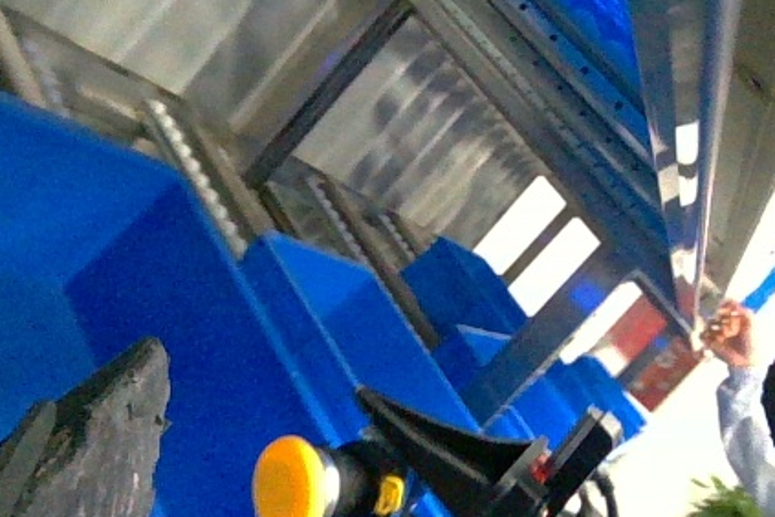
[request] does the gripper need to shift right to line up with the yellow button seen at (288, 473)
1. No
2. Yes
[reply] 1.
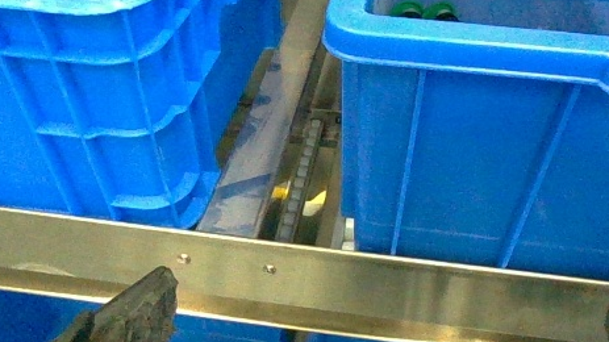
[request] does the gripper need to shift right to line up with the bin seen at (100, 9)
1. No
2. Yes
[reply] 1.
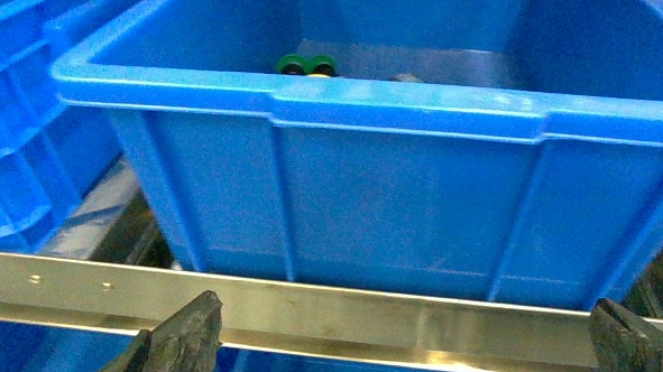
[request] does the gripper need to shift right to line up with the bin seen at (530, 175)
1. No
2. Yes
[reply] 2.
